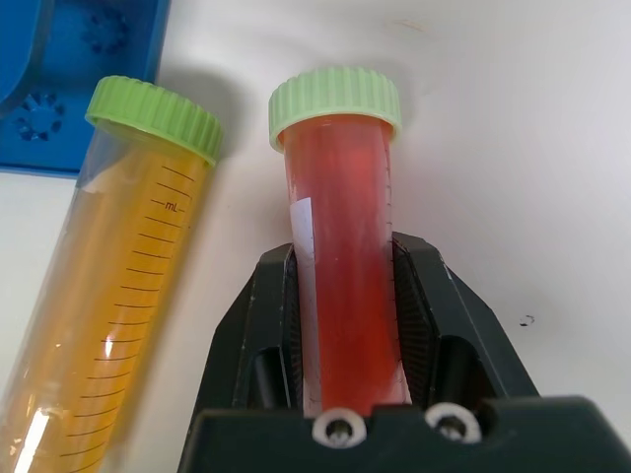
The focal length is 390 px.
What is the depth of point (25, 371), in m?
0.10
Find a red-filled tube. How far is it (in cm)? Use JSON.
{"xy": [336, 153], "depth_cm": 8.8}
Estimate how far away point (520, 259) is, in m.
0.11
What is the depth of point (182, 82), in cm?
12.4
